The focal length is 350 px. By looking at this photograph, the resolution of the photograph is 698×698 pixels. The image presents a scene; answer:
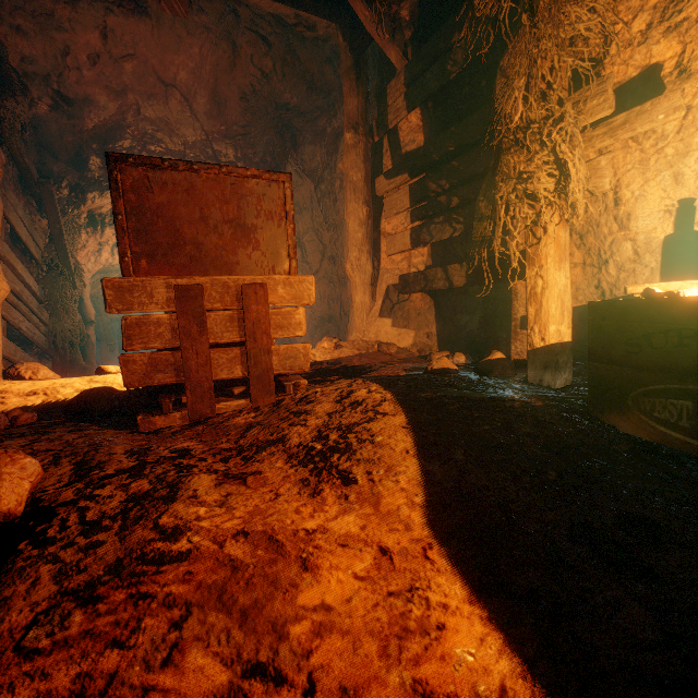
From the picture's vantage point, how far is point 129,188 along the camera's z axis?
1938 mm

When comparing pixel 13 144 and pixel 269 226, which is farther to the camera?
pixel 13 144

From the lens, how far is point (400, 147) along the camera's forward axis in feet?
14.6

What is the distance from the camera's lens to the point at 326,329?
8.23 meters

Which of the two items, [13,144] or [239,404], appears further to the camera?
[13,144]

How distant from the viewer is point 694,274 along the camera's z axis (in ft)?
7.81

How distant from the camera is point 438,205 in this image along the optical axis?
374 cm

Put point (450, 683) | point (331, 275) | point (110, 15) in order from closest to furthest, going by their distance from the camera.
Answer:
point (450, 683)
point (110, 15)
point (331, 275)

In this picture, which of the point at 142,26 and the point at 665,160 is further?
the point at 142,26

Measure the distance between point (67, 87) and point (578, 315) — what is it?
732 centimetres

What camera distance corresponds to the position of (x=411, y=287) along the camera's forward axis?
4.25m

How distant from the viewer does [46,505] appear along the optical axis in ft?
3.58

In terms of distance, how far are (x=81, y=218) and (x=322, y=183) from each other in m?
5.14

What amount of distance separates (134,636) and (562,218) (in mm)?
3062

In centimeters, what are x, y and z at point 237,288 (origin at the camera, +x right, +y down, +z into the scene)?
(-68, -37, 212)

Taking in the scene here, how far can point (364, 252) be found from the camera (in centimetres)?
472

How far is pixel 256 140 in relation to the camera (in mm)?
6422

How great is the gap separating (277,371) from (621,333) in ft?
6.07

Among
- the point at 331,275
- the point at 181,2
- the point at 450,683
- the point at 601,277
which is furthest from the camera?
the point at 331,275

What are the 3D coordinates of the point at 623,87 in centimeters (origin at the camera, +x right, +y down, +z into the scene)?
(189, -180, 240)

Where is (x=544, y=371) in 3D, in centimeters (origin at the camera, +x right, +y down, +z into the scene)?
(144, 16, 257)

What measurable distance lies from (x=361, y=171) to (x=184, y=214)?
3.18 meters

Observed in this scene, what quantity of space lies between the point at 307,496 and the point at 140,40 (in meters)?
6.41
